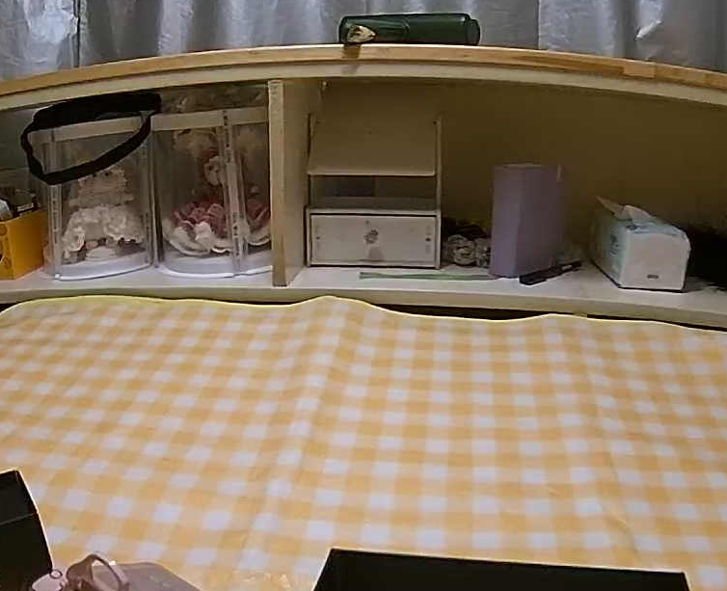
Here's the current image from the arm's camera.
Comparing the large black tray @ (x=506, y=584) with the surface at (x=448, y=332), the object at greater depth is the surface at (x=448, y=332).
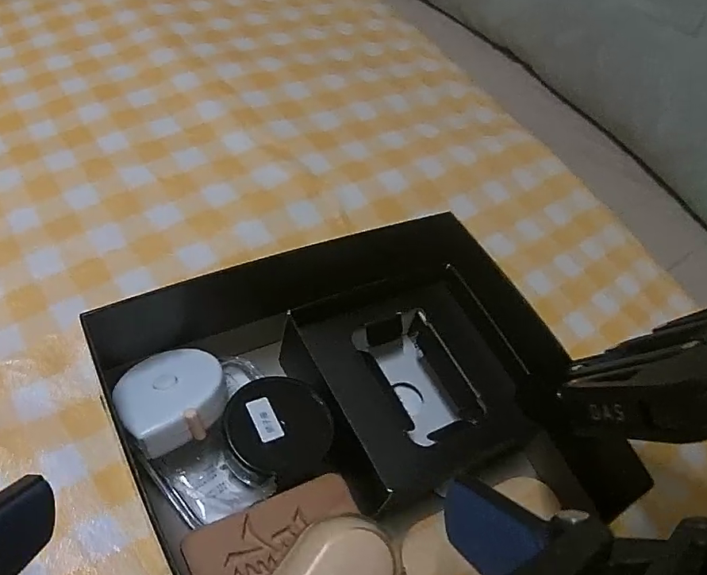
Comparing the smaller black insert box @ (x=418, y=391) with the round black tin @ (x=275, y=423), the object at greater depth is the smaller black insert box.
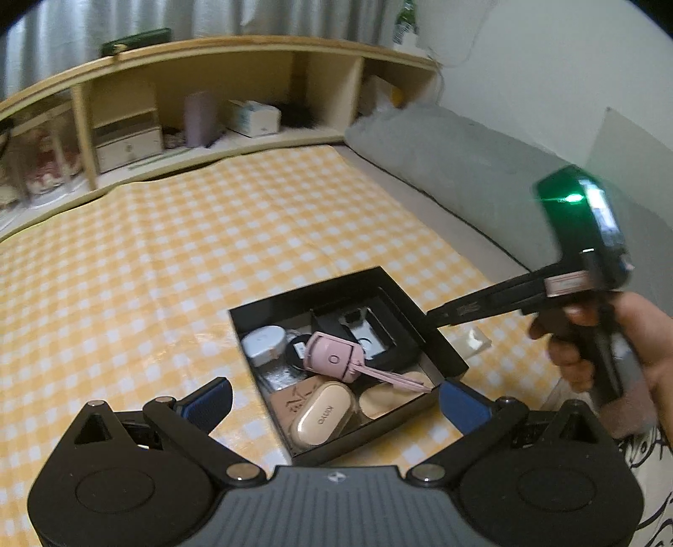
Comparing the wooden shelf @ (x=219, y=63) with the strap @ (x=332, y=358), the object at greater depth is the wooden shelf.
